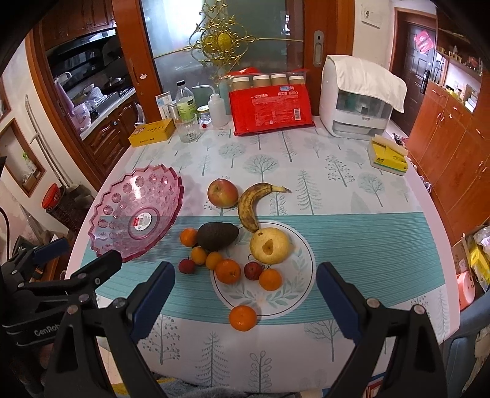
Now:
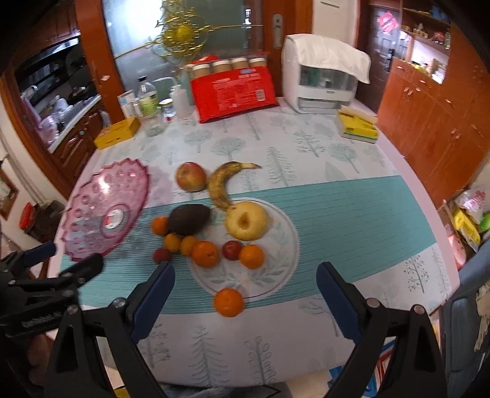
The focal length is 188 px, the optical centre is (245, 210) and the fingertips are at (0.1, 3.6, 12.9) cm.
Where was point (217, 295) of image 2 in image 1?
[233, 310]
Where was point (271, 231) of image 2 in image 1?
[291, 257]
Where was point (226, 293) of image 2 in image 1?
[242, 310]
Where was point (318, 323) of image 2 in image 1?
[318, 347]
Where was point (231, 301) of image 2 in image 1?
[244, 317]
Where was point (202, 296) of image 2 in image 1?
[219, 308]
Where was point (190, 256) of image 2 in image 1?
[213, 271]
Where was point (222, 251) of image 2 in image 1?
[244, 271]
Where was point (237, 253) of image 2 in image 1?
[257, 275]
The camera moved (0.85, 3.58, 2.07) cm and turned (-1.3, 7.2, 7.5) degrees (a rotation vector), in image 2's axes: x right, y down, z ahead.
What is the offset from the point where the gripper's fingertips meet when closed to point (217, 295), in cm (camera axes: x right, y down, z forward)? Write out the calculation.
Match in image 1: (233, 310)
Lens distortion: too large to triangulate
Estimated depth: about 25.4 cm
Right of the camera: about -4.2 cm
Down from the camera: about 12.5 cm
Offset = (right, down, depth) - fingertips = (-4.2, 12.5, 25.4) - (0.1, 3.6, 12.9) = (-4.3, 8.9, 12.5) cm
Between the fingers? no
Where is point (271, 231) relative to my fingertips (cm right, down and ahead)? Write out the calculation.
Match in image 1: (291, 257)
Lens distortion: too large to triangulate
Estimated depth: about 34.3 cm
Right of the camera = (x - centre x) * depth / focal length = (271 - 245) * 34.3 / 188 = 4.7 cm
Down from the camera = (y - centre y) * depth / focal length = (231 - 210) * 34.3 / 188 = 3.8 cm
Offset = (right, down, depth) - fingertips = (4.7, 3.8, 34.3) - (0.1, 3.6, 12.9) = (4.6, 0.2, 21.4) cm
Between the fingers? no
